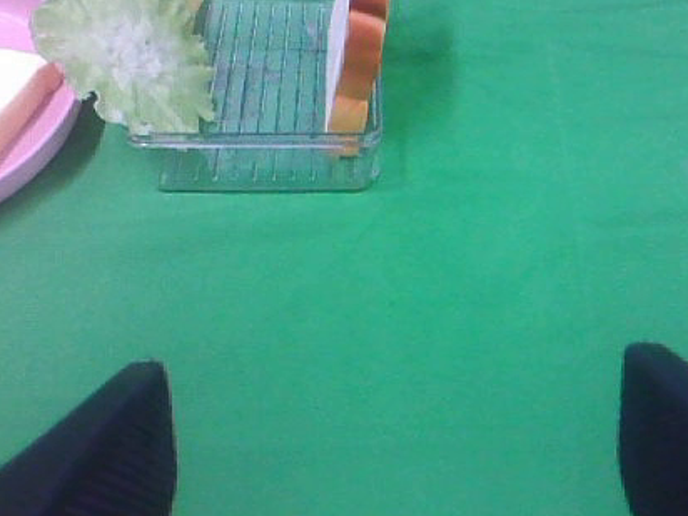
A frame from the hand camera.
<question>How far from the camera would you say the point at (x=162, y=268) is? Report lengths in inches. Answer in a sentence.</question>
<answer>The estimated depth of the point at (x=162, y=268) from the camera is 17.0 in.</answer>
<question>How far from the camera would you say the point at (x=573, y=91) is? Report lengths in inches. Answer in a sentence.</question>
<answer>The estimated depth of the point at (x=573, y=91) from the camera is 19.9 in.</answer>
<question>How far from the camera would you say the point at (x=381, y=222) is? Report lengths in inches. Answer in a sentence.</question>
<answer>The estimated depth of the point at (x=381, y=222) from the camera is 17.6 in.</answer>
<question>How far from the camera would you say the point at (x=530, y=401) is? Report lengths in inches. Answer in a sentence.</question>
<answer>The estimated depth of the point at (x=530, y=401) from the camera is 15.1 in.</answer>
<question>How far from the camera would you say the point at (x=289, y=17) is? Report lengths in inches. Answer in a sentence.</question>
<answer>The estimated depth of the point at (x=289, y=17) from the camera is 21.7 in.</answer>
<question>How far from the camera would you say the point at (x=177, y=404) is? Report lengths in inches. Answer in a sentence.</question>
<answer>The estimated depth of the point at (x=177, y=404) from the camera is 15.2 in.</answer>
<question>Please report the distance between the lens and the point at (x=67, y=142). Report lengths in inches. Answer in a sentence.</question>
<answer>The point at (x=67, y=142) sits 19.1 in from the camera.</answer>
